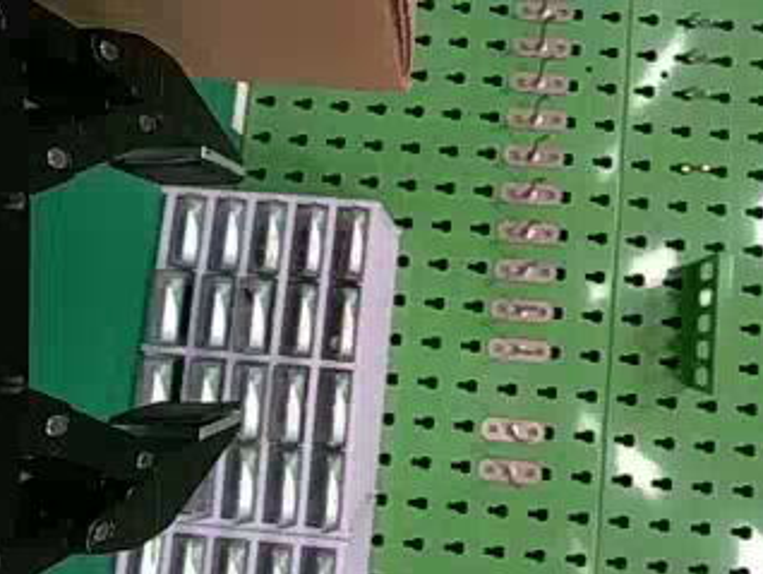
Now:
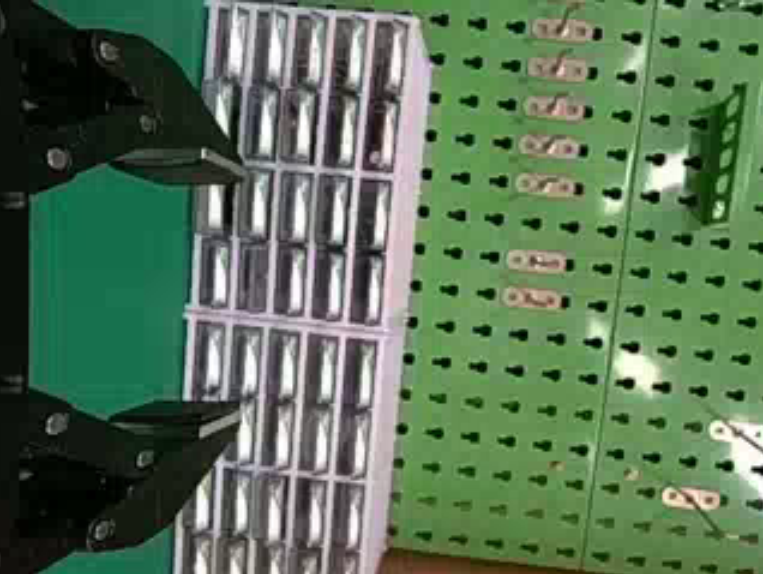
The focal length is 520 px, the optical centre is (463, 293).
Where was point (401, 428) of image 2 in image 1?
out of view
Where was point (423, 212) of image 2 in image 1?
[392, 380]
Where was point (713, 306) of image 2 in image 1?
[706, 475]
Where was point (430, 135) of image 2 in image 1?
[399, 300]
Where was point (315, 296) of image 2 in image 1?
[268, 498]
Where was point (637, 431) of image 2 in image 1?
out of view
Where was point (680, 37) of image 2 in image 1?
[647, 198]
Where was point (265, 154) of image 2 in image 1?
[217, 344]
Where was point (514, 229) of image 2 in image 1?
[489, 396]
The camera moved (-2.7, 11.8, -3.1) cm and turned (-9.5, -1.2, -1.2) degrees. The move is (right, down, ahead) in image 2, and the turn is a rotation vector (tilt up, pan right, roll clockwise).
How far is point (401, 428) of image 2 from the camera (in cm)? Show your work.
Same point in image 1: out of view, so can't triangulate
Estimated depth ≈ 84.9 cm
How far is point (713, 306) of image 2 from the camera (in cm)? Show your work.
Same point in image 1: (706, 475)
Lens distortion: small
Without the rotation = (706, 475) rotated by (9.5, 1.2, 1.2) degrees = (706, 389)
Shift in y = 389 - 306 = 83 px
Pixels from centre = 389 - 293 = 96 px
Depth = (focal length * move down - pixels from centre * move ahead) / shift = (520 * 11.8 - 96 * (-3.1)) / 83 = (6136 - (-297.6)) / 83 = 6433.6 / 83 = 77.5 cm
